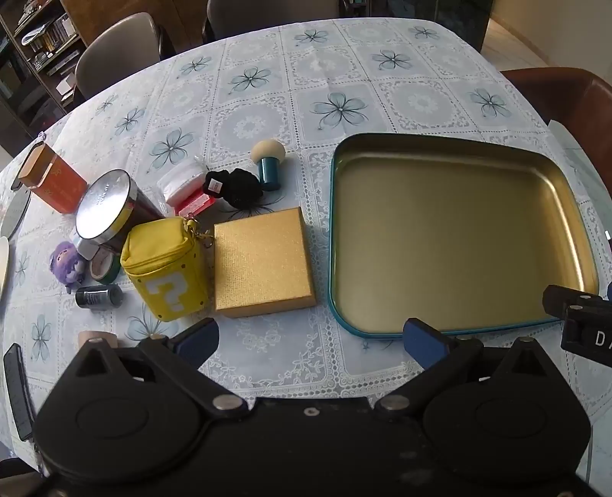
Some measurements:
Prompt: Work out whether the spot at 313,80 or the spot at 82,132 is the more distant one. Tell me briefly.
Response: The spot at 82,132, I'd say.

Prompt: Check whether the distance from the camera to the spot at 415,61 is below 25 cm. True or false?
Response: False

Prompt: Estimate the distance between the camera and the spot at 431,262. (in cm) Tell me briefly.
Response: Around 26.2 cm.

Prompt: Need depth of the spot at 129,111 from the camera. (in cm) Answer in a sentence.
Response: It's roughly 44.3 cm from the lens.

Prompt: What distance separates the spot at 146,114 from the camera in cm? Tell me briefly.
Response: 42.3 cm or so.

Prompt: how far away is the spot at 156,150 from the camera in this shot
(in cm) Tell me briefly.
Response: Around 37.4 cm.

